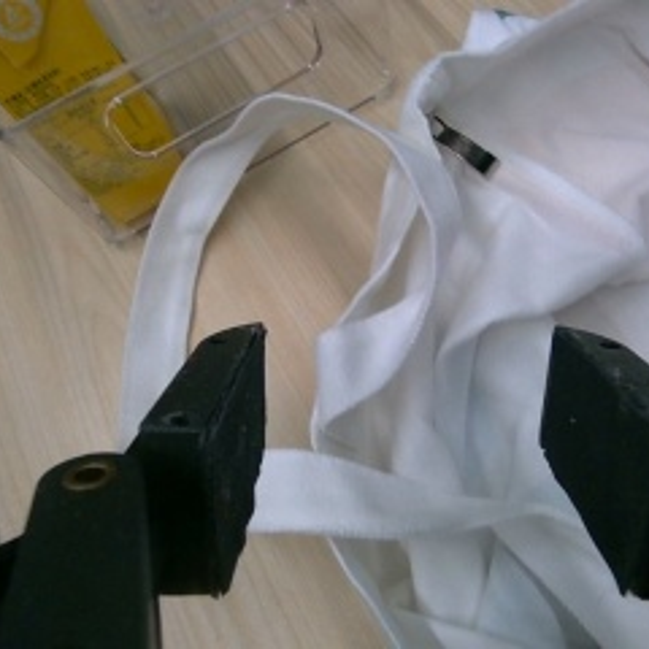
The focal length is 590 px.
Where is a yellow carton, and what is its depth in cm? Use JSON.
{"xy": [31, 47], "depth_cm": 17.7}
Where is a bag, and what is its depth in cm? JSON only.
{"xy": [598, 236], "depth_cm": 19.6}
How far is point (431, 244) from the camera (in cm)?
16.5
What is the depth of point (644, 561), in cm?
7.2
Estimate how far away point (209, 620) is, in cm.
19.9
